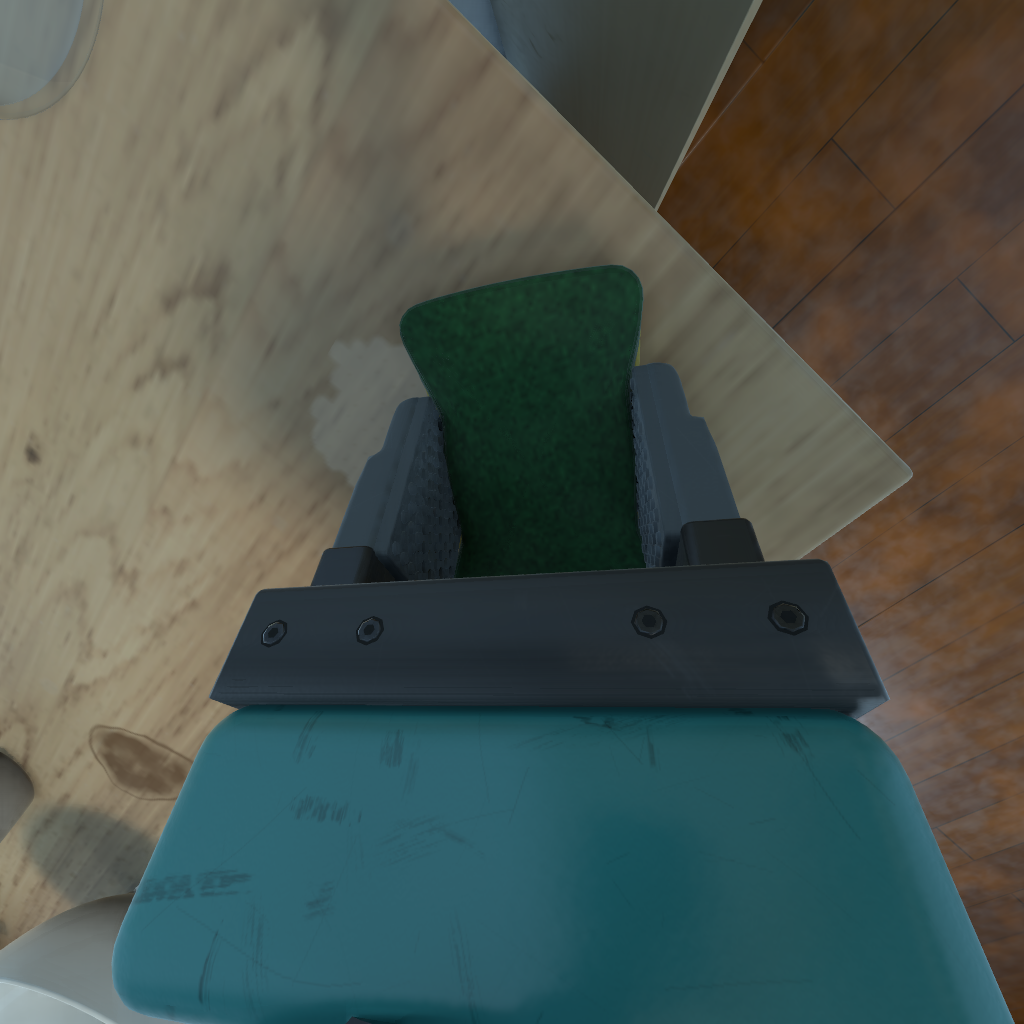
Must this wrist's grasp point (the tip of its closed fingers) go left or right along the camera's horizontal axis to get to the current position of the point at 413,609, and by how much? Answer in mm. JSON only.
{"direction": "left", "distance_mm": 24}

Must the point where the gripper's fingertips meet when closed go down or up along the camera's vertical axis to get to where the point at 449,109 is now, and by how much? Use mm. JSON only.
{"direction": "up", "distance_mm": 89}

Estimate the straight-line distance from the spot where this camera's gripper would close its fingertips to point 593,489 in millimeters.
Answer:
24

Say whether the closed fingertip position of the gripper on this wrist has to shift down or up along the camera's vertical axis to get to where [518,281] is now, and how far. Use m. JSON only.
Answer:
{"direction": "up", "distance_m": 0.032}

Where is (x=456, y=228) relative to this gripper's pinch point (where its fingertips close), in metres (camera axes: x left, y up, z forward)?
(0.025, 0.062, 0.002)

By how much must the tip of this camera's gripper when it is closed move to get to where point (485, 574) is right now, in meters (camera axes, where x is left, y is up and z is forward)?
(0.016, -0.043, 0.006)

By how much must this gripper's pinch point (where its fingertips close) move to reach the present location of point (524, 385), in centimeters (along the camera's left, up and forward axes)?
(0.5, 1.0, -1.6)

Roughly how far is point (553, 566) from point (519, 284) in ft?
0.25

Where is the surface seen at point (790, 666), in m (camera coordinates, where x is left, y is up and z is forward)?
(-0.035, -0.019, 0.054)

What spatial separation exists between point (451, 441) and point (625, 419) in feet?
0.16

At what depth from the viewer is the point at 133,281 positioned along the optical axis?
15.3 cm

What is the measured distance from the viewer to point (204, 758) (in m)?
0.06

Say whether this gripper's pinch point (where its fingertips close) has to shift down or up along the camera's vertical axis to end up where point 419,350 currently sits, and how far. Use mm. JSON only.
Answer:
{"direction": "up", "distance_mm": 19}

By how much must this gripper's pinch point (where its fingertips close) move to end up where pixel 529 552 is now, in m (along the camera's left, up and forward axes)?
(0.003, -0.035, 0.000)

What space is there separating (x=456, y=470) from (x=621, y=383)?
51 millimetres

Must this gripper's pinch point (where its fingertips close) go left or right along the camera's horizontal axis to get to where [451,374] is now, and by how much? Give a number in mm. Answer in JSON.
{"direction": "left", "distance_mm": 24}

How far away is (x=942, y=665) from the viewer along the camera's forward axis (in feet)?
3.24

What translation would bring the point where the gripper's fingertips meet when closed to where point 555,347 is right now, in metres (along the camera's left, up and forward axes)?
(-0.003, 0.018, -0.021)

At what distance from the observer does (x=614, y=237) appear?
0.12m

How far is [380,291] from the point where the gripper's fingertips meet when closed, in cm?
7.1
